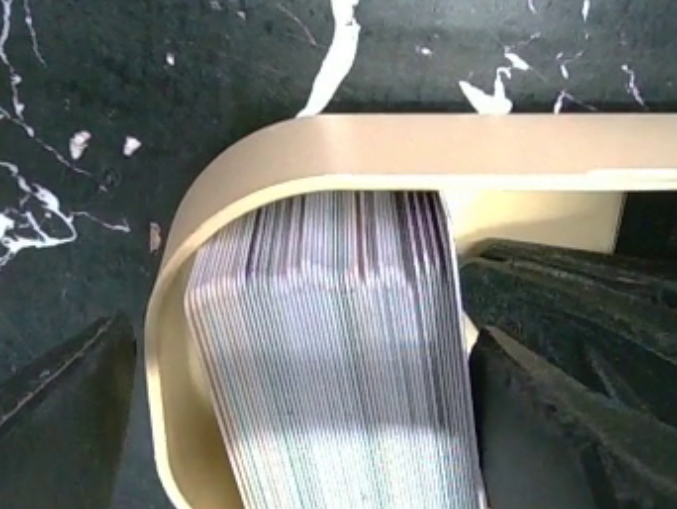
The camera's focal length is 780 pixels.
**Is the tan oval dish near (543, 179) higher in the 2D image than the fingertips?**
Yes

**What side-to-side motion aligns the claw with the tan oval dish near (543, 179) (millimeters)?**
Right by 43 mm

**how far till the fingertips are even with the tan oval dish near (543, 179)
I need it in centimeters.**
1.5 cm

